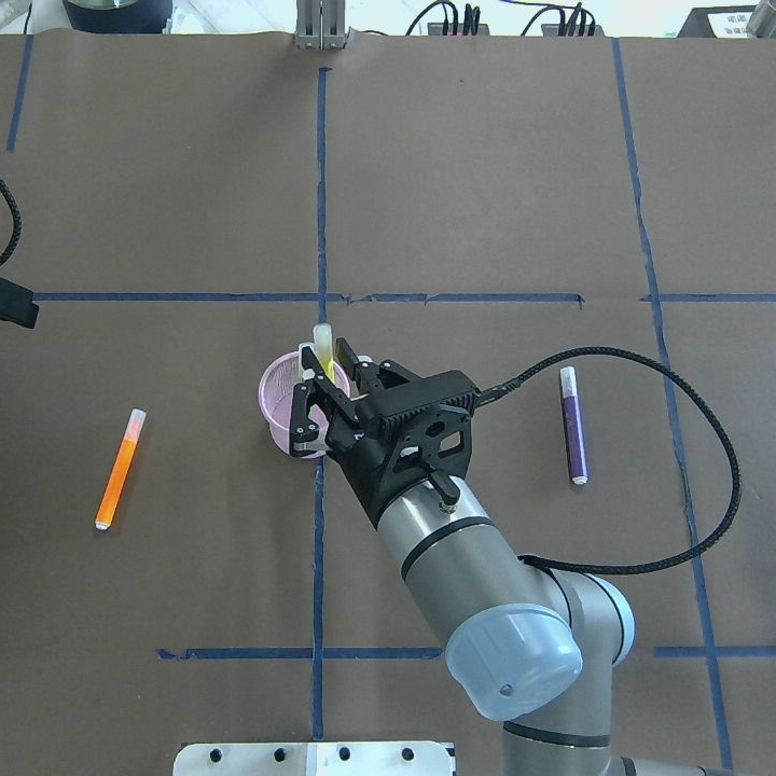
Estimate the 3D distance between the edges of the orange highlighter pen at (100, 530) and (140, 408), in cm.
13.8
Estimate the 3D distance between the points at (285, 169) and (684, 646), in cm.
71.4
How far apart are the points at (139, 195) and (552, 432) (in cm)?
57.6
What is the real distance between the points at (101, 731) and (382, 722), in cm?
27.2
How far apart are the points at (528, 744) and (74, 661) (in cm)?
45.6
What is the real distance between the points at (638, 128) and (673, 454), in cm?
44.1
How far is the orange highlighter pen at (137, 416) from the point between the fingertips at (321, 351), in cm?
26.9
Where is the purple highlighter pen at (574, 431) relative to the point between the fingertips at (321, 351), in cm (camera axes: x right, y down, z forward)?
27.7, 8.1, 15.4
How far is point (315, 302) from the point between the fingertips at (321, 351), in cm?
22.6
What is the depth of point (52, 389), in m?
0.85
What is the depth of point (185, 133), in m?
0.98
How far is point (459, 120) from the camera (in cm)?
99.0
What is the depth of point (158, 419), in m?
0.84
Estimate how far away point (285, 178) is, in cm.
96.0
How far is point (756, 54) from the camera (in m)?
1.03
